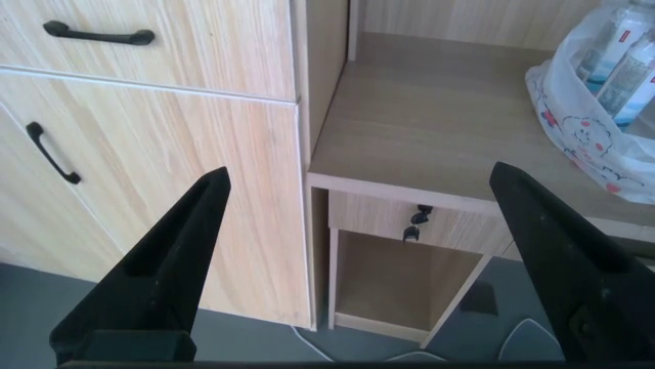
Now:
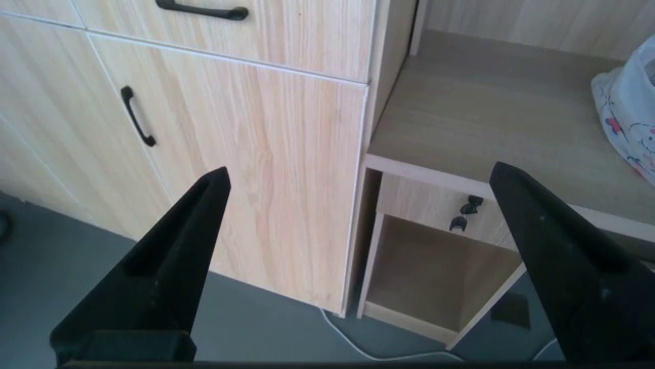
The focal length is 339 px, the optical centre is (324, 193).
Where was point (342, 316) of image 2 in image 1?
[313, 329]
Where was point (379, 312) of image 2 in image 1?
[350, 321]
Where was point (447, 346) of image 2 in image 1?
[421, 345]
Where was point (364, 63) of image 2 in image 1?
[290, 81]
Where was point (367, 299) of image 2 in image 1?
[337, 311]
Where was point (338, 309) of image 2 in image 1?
[307, 323]
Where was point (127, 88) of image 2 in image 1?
[34, 124]
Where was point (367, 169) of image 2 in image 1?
[313, 188]
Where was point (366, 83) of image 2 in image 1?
[295, 101]
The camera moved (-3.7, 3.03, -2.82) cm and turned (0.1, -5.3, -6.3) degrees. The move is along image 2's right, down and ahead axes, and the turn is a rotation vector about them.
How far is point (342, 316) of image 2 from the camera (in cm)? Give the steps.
Same point in image 1: (313, 329)
Lens distortion: small
Without the rotation = (313, 329) rotated by (-0.1, 5.3, 6.3) degrees = (329, 329)
Shift in x = 329 - 342 = -13 px
Pixels from centre = 329 - 324 = 5 px
Depth = (focal length * move right - pixels from centre * move ahead) / shift = (339 * (-3.7) - 5 * (-2.82)) / (-13) = (-1254.3 - (-14.1)) / (-13) = -1240.2 / (-13) = 95.4 cm
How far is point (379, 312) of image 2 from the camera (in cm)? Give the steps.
Same point in image 1: (350, 321)
Lens distortion: small
Without the rotation = (350, 321) rotated by (-0.1, 5.3, 6.3) degrees = (367, 327)
Shift in y = 327 - 312 = 15 px
Pixels from centre = 327 - 193 = 134 px
Depth = (focal length * move down - pixels from centre * move ahead) / shift = (339 * 3.03 - 134 * (-2.82)) / 15 = (1027.17 - (-377.88)) / 15 = 1405.05 / 15 = 93.7 cm
